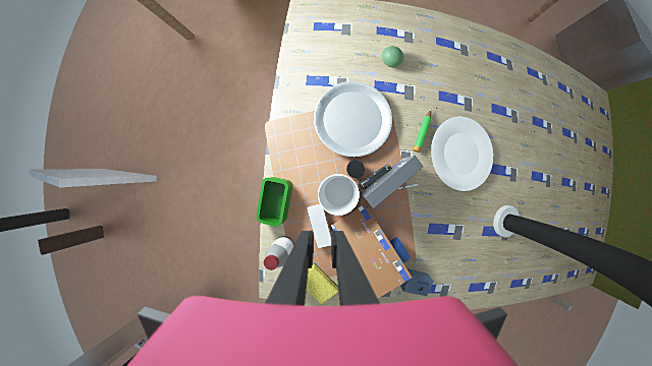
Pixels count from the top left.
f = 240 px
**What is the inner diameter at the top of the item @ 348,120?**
178 mm.

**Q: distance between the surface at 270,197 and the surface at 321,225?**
143 mm.

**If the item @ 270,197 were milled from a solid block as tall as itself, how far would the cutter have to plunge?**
43 mm.

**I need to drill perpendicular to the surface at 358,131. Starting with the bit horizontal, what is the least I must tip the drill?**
90°.

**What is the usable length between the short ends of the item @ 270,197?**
94 mm.

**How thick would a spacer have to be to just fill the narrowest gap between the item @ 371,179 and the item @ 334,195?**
8 mm.

